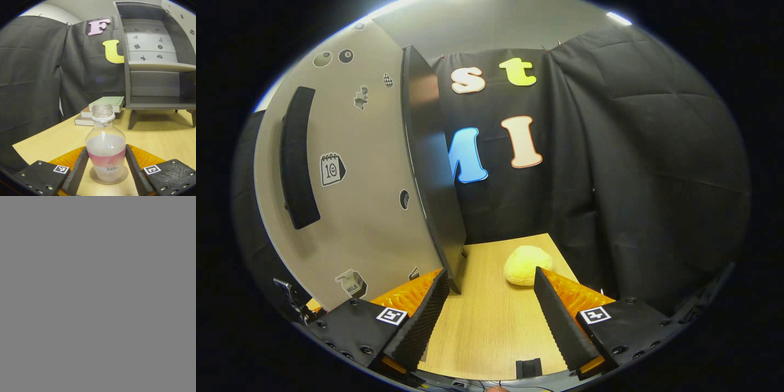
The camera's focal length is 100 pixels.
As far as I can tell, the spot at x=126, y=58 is 357 mm from the camera.
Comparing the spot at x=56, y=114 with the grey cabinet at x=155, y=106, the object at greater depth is the spot at x=56, y=114.
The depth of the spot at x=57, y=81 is 1026 mm.
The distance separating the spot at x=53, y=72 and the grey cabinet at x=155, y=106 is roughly 1057 mm.
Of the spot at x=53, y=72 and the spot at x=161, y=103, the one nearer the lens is the spot at x=161, y=103.
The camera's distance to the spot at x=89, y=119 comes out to 532 mm.
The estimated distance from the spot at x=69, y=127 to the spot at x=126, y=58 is 515 mm.
